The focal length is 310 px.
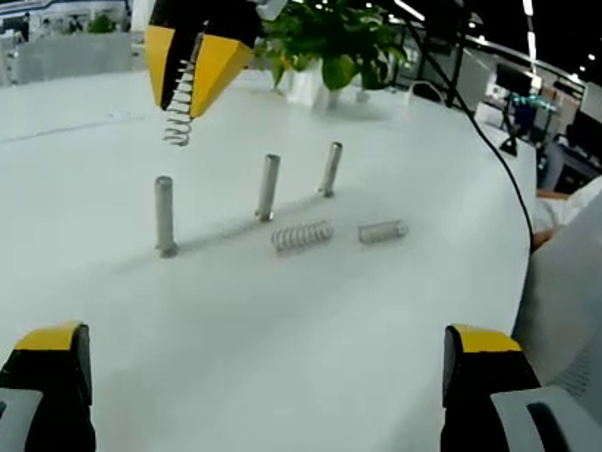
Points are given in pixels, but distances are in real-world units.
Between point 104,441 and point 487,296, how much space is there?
29.1cm

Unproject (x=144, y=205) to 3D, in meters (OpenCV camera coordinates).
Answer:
(-0.141, -0.017, 0.254)

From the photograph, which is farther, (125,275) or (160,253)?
(160,253)

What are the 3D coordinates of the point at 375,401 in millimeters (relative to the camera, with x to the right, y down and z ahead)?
(43, 96, 147)

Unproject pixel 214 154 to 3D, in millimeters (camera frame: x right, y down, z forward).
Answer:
(-109, -91, 375)

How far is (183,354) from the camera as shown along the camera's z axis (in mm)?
149

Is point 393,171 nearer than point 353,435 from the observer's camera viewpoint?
No

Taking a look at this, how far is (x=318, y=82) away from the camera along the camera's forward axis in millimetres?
668

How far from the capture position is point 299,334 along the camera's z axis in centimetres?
17.9

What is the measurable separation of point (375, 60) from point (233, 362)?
739mm

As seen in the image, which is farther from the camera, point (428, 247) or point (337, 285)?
point (428, 247)

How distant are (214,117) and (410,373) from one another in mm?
499

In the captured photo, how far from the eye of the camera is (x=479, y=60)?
15.123 ft

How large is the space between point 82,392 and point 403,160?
0.528m

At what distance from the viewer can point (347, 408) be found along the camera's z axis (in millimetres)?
142

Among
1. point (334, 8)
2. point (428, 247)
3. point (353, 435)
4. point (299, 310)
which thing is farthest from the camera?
point (334, 8)

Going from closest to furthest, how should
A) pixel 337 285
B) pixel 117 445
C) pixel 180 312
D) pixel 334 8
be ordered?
pixel 117 445 < pixel 180 312 < pixel 337 285 < pixel 334 8

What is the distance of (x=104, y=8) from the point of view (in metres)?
3.643

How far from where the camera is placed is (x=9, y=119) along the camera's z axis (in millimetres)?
373

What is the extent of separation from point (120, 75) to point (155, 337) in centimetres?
101.9

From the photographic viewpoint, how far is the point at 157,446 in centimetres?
10.2

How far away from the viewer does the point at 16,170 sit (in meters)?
0.248

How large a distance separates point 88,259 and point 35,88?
85.5 cm
